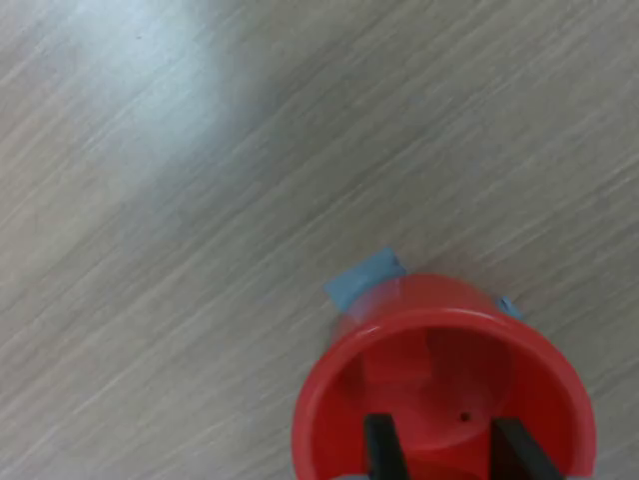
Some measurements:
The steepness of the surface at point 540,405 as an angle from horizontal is 90°.
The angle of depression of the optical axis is 78°.
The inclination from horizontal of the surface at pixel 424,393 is 4°.
